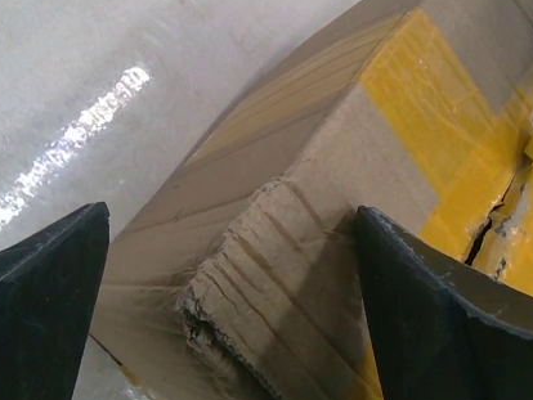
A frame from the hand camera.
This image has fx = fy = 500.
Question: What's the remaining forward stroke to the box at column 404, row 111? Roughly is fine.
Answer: That'd be 4 centimeters.

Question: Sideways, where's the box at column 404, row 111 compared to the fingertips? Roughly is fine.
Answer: 6 centimeters right, roughly.

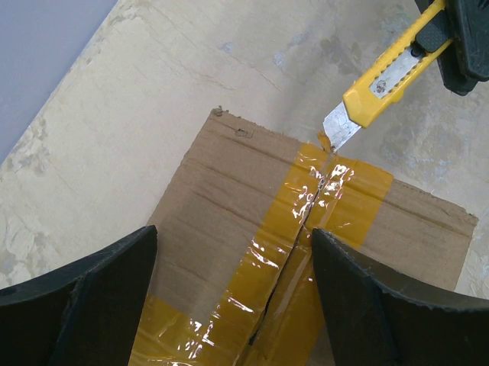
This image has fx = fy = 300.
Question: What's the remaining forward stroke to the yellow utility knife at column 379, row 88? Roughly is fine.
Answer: That'd be 7 centimeters.

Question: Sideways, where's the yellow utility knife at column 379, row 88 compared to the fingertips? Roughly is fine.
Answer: 8 centimeters right, roughly.

